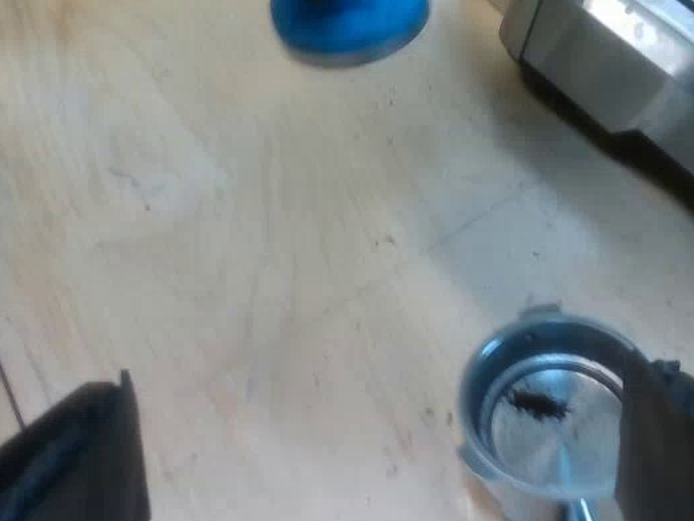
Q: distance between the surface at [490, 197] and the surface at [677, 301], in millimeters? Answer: It comes to 81 mm.
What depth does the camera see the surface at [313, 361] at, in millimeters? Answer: Approximately 288 mm.
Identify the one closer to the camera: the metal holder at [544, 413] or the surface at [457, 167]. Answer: I'd say the metal holder at [544, 413].
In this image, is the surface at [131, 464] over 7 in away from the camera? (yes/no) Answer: No.
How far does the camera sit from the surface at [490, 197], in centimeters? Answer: I'd say 32.5 cm.
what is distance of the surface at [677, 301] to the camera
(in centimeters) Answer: 28.9 cm from the camera.
